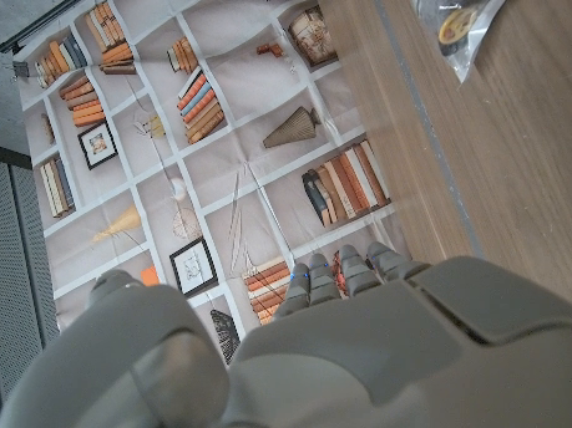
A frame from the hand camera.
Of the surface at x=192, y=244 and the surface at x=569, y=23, the surface at x=192, y=244 is higher.
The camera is 0.151 m above the work surface.
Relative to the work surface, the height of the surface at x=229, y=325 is 0.408 m.
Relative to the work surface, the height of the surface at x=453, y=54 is 0.023 m.
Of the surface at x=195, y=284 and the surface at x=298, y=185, the surface at x=298, y=185 is lower.
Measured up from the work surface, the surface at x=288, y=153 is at 0.172 m.
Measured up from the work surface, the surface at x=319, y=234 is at 0.162 m.
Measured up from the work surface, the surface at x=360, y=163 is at 0.033 m.
